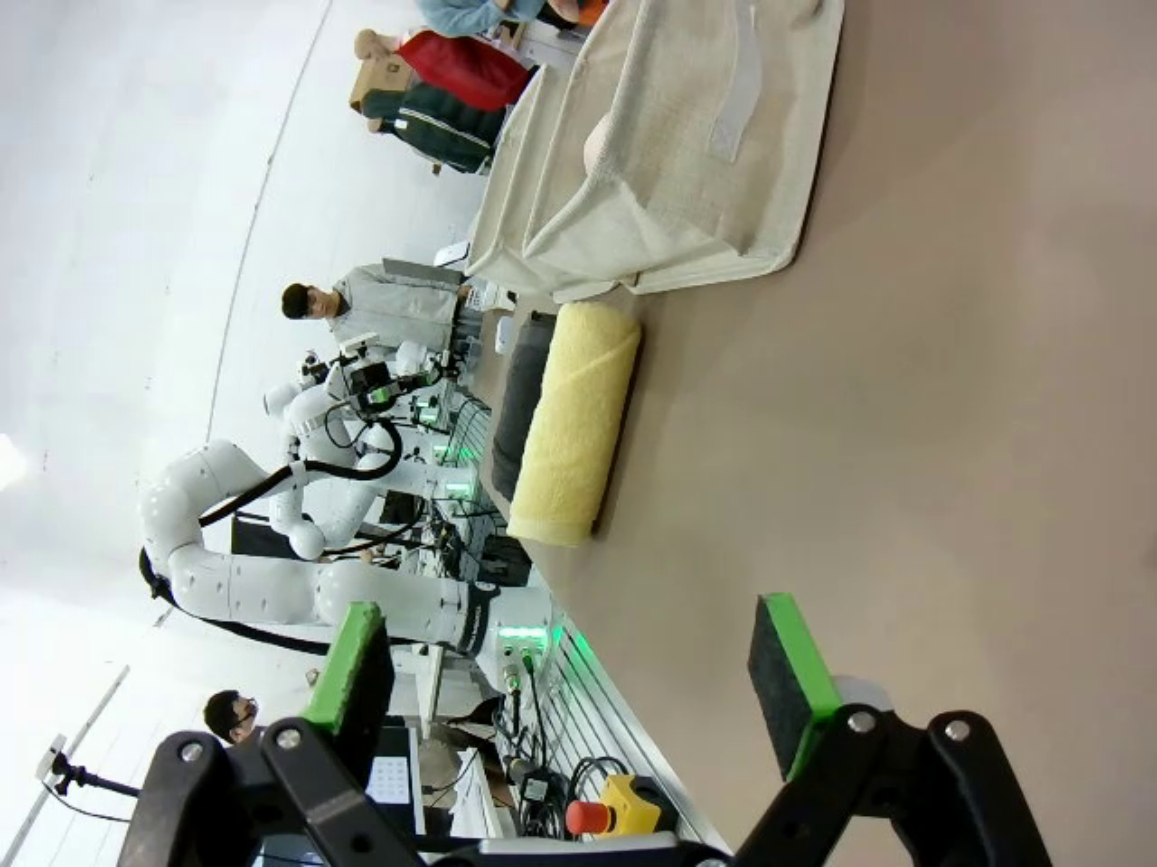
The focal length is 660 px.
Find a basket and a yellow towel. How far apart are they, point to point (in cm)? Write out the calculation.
Basket: pixel (667, 161), depth ~ 33.4 cm
Yellow towel: pixel (575, 419), depth ~ 55.4 cm
Gap across the image ~ 14.3 cm
Depth gap = 55.4 - 33.4 = 22.0 cm
Distance = sqrt(gap across the image**2 + depth gap**2) = sqrt(14.3**2 + 22.0**2) = 26.2 cm
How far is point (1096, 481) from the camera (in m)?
0.17
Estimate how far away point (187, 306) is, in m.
3.89
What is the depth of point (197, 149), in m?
3.71
